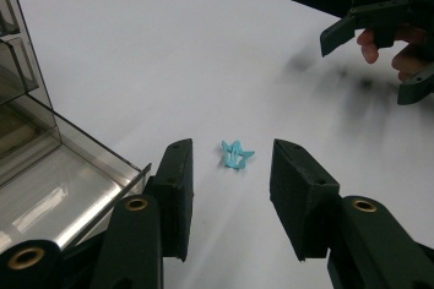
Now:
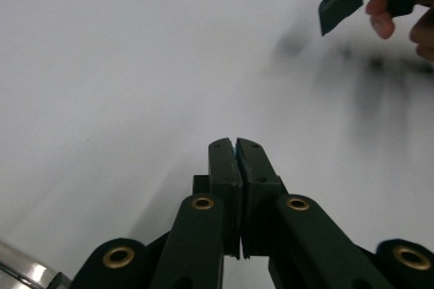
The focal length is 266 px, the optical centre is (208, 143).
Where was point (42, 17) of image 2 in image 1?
[110, 28]
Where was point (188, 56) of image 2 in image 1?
[219, 65]
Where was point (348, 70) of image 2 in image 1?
[343, 86]
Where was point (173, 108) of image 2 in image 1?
[209, 99]
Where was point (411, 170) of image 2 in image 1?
[384, 159]
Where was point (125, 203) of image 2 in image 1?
hidden
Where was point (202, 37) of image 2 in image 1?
[230, 52]
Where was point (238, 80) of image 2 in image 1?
[257, 85]
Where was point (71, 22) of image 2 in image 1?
[132, 33]
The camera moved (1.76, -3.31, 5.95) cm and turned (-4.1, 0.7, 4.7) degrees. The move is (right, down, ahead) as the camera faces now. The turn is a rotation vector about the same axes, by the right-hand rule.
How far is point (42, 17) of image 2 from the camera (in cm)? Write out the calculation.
Match in image 1: (110, 28)
Lens distortion: small
Without the rotation = (110, 28) rotated by (4.1, -0.7, -4.7) degrees = (93, 13)
Parallax in x = 93 - 42 = 51 px
Pixels from centre = 93 - 208 = -115 px
Depth = (focal length × move right - pixels from centre × move ahead) / parallax = (266 × 1.76 - (-115) × 5.95) / 51 = (468.16 - (-684.25)) / 51 = 1152.41 / 51 = 22.6 cm
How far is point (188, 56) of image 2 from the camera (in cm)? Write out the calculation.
Match in image 1: (219, 65)
Lens distortion: small
Without the rotation = (219, 65) rotated by (4.1, -0.7, -4.7) degrees = (209, 43)
Parallax in x = 209 - 188 = 21 px
Pixels from centre = 209 - 208 = 1 px
Depth = (focal length × move right - pixels from centre × move ahead) / parallax = (266 × 1.76 - 1 × 5.95) / 21 = (468.16 - 5.95) / 21 = 462.21 / 21 = 22.0 cm
